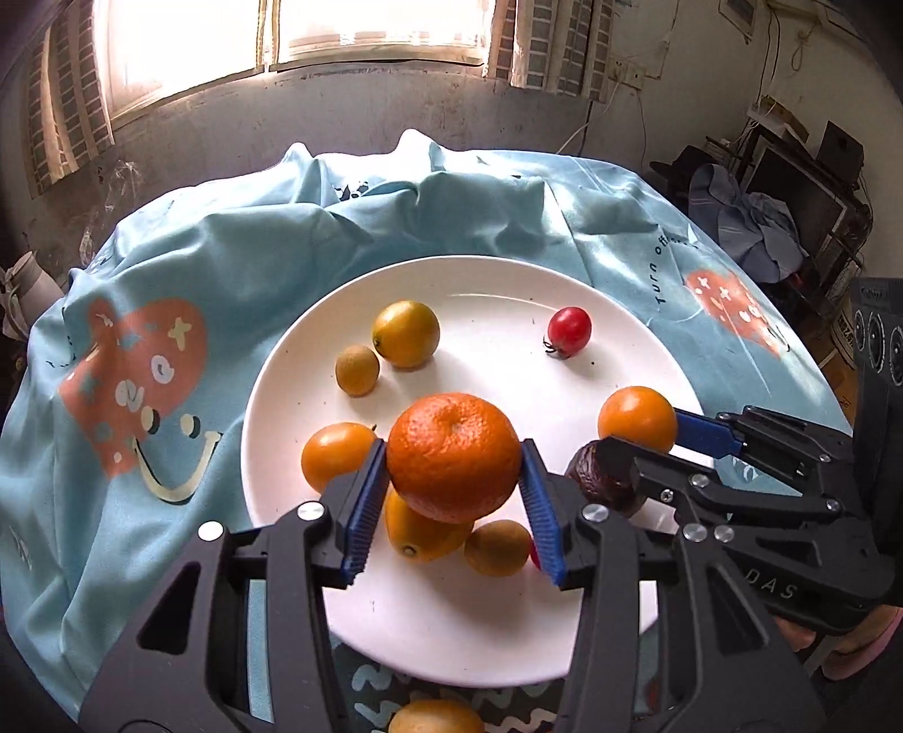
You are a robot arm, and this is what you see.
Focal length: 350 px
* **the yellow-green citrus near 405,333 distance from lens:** 19.0 cm
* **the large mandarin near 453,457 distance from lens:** 9.8 cm
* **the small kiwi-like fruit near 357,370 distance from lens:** 18.5 cm
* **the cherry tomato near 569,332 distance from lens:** 21.4 cm
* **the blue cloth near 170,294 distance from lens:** 17.2 cm
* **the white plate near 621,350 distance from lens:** 22.3 cm
